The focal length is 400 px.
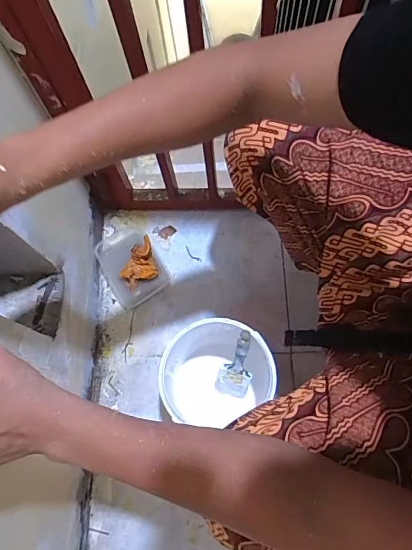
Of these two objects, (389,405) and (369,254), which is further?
(369,254)

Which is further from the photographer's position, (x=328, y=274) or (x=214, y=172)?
(x=214, y=172)

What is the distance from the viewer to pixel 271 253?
0.89 metres

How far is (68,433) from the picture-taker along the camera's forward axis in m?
0.34

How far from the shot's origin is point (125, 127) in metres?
0.37

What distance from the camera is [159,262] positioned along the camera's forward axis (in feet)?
2.93

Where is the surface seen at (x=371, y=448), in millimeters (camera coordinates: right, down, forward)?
(170, 178, 409)

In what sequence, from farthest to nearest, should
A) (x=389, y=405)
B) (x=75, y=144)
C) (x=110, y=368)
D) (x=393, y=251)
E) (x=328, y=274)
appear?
(x=110, y=368), (x=328, y=274), (x=393, y=251), (x=389, y=405), (x=75, y=144)

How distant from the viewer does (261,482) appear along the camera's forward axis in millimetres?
336

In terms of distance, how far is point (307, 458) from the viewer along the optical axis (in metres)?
0.36

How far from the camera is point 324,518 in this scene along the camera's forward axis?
0.31 metres

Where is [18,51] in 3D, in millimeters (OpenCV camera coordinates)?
(-263, -313, 558)

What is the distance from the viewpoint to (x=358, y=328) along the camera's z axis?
1.723 ft

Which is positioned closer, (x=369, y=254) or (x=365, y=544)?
(x=365, y=544)

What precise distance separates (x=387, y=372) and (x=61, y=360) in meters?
0.51

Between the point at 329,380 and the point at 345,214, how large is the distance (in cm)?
21.6

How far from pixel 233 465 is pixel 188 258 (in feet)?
1.98

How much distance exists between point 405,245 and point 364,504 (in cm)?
31.0

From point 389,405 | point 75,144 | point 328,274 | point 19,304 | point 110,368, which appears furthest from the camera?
point 110,368

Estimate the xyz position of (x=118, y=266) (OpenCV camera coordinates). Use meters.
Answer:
(-0.201, -0.019, 0.913)

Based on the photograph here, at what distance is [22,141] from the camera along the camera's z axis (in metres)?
0.36

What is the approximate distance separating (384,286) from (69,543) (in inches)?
26.68

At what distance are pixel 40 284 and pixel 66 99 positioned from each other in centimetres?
31.2
